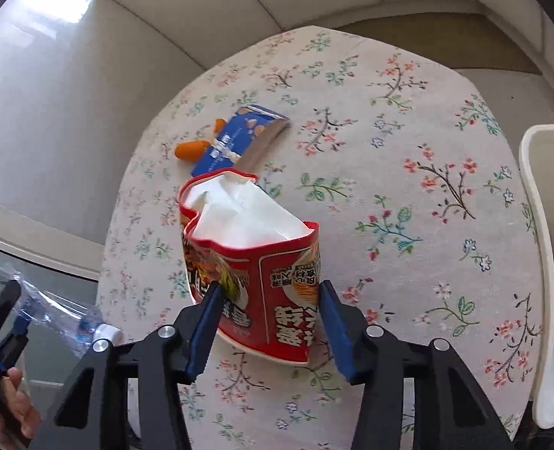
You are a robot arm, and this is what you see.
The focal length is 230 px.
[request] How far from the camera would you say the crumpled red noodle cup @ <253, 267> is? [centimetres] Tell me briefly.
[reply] Depth: 9.9 cm.
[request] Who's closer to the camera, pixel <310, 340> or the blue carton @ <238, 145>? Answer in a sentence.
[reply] Pixel <310, 340> is closest.
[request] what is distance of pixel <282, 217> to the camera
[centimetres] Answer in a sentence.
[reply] It's 10.6 cm away.
